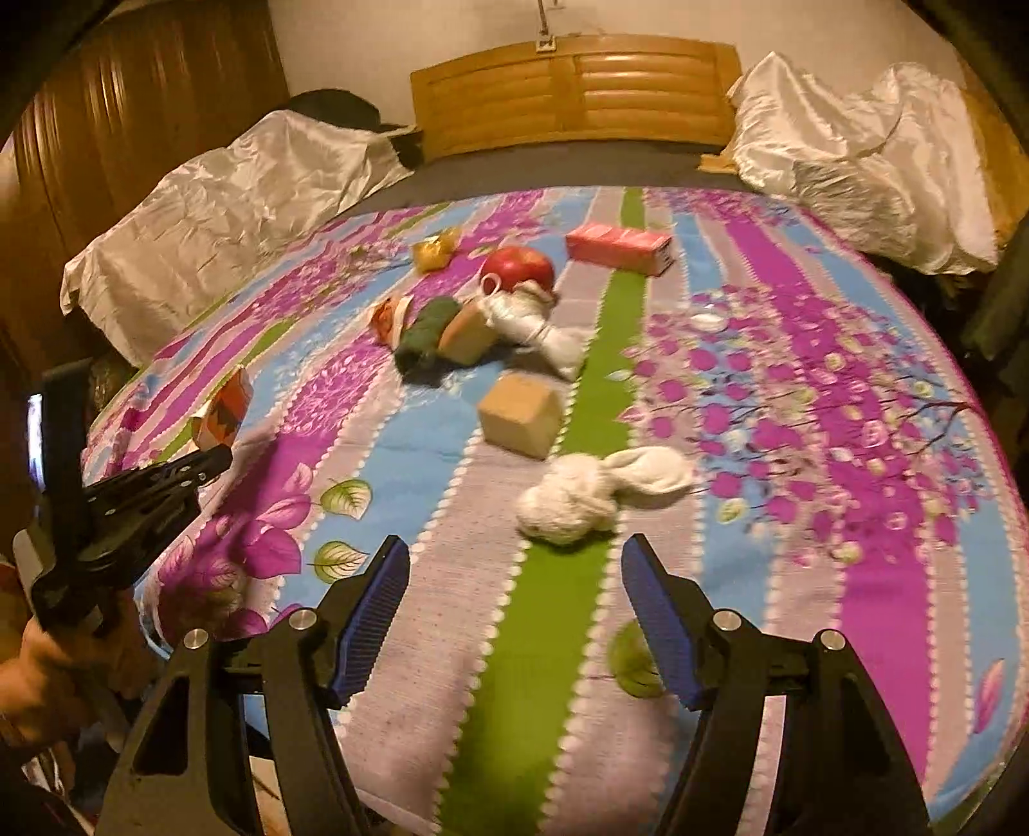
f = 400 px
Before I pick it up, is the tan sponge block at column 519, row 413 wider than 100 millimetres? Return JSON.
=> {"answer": false}
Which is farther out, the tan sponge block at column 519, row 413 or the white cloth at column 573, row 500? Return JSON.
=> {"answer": "tan sponge block"}
